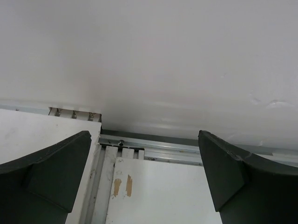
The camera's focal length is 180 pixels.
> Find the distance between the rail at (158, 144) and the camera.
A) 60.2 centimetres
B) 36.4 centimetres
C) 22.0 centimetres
B
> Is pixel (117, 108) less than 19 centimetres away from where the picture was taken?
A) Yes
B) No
B
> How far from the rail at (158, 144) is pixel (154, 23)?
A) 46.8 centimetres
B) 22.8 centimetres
B
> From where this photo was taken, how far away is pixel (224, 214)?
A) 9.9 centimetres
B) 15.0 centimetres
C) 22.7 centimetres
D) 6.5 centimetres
A
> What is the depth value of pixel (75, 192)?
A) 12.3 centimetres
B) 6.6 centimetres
A
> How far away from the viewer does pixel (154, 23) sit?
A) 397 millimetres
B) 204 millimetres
B
